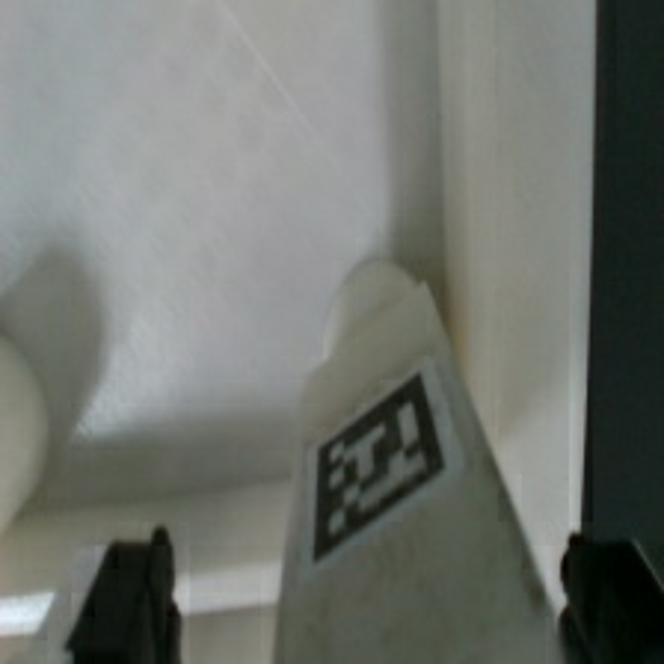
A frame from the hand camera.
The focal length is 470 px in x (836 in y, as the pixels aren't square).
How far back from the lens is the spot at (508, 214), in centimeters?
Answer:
10.2
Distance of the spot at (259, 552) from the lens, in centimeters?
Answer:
12.2
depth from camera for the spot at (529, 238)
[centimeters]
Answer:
10.3
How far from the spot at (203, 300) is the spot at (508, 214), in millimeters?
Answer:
81
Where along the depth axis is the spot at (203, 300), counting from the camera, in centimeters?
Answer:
13.1
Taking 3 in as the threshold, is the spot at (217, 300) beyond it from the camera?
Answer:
Yes.
